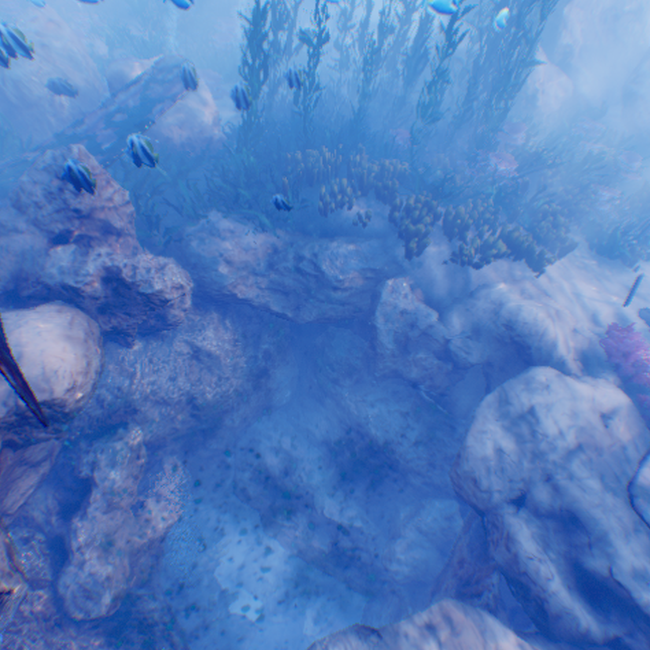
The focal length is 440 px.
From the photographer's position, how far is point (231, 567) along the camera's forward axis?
20130mm

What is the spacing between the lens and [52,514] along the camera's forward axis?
24.7 feet

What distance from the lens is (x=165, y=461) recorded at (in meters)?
10.1

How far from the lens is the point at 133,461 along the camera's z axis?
324 inches

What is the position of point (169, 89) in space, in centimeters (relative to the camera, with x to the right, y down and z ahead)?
(-379, -572, 1064)

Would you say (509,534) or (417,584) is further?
(417,584)

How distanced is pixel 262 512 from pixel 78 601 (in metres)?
5.94

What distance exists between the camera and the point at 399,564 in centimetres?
1013

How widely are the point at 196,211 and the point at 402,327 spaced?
228 inches

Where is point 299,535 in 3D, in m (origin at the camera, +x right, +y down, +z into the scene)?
(-0.69, 5.67, 11.77)

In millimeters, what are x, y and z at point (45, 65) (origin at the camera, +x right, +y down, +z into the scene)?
(-7792, -7249, 12140)

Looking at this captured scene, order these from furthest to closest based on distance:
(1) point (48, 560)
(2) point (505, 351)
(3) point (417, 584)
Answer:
(3) point (417, 584), (2) point (505, 351), (1) point (48, 560)

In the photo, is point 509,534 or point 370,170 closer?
point 509,534

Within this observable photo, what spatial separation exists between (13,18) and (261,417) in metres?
18.7

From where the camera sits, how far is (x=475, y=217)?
38.1ft

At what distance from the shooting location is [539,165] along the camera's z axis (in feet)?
44.2

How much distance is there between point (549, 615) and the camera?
6.90 meters

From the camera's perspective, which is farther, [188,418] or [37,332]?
[188,418]

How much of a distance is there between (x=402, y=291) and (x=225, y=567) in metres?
16.8

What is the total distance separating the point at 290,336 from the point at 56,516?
6562mm

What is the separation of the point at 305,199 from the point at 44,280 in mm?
6105

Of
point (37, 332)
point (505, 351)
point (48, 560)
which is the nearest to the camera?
point (37, 332)

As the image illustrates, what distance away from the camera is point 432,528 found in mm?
10255
